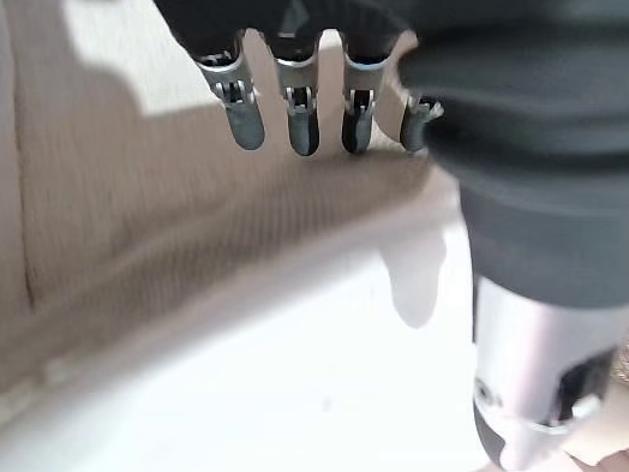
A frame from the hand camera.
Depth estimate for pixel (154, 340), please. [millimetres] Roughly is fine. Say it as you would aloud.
One hundred eighteen millimetres.

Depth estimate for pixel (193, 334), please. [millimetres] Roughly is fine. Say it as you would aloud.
One hundred eighteen millimetres.

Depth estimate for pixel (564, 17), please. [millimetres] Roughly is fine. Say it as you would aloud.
Forty-four millimetres.

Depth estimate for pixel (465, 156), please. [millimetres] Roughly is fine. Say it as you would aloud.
Sixty-five millimetres.

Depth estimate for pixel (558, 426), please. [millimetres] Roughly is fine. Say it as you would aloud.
One hundred millimetres.

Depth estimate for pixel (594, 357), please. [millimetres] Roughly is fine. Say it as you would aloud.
Eighty-seven millimetres.

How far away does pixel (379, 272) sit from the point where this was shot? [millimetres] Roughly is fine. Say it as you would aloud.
One hundred twenty-seven millimetres.

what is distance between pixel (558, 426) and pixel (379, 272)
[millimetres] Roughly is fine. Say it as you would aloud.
Sixty-four millimetres.

